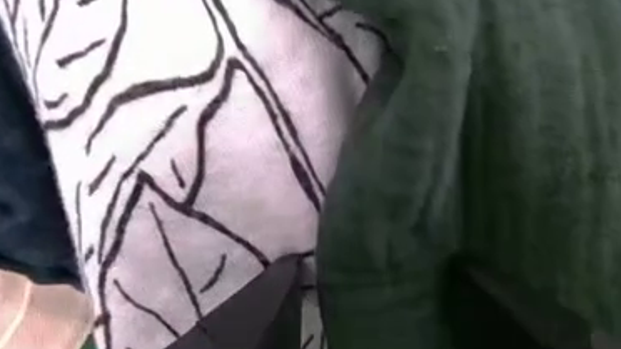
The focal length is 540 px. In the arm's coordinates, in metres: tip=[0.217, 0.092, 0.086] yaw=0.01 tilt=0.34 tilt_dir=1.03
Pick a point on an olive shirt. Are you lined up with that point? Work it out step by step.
Olive shirt: pixel (386, 229)
Spot straight below the gripper: (376, 286)
Gap right in the image ≈ -0.002 m
Gap up in the image ≈ 0.013 m
Image right, in the arm's axes = (cos(yaw), sin(yaw)) = (cos(0.01), sin(0.01)) = (1.000, 0.010)
Image up, in the arm's axes = (-sin(yaw), cos(yaw)) = (-0.010, 1.000)
Move = gap right × image right + gap up × image up = -0.002 × (1.000, 0.010) + 0.013 × (-0.010, 1.000) = (-0.002, 0.013) m
Goal = tip + move = (0.217, 0.092) + (-0.002, 0.013) = (0.215, 0.105) m
Distance to move = √((-0.002)² + 0.013²) = 0.013 m
Lined up (within 0.02 m)? 0.013 < 0.02, so yes
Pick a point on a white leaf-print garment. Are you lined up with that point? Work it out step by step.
White leaf-print garment: pixel (179, 112)
Spot straight below the gripper: (376, 286)
Gap right in the image ≈ -0.037 m
Gap up in the image ≈ 0.033 m
Image right, in the arm's axes = (cos(yaw), sin(yaw)) = (cos(0.01), sin(0.01)) = (1.000, 0.010)
Image up, in the arm's axes = (-sin(yaw), cos(yaw)) = (-0.010, 1.000)
Move = gap right × image right + gap up × image up = -0.037 × (1.000, 0.010) + 0.033 × (-0.010, 1.000) = (-0.037, 0.033) m
Goal = tip + move = (0.217, 0.092) + (-0.037, 0.033) = (0.180, 0.125) m
Distance to move = √((-0.037)² + 0.033²) = 0.050 m
Lined up (within 0.02 m)? 0.050 ≥ 0.02, so no
